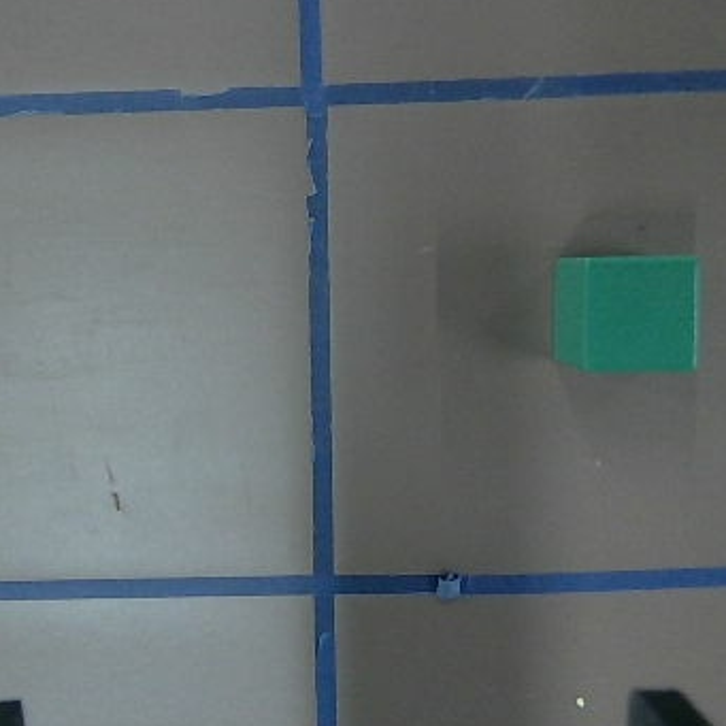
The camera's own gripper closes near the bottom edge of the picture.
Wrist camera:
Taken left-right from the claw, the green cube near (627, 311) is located 15 centimetres right.
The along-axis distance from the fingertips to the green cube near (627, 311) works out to 27 centimetres.
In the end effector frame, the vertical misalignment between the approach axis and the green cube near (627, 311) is 5 centimetres up.
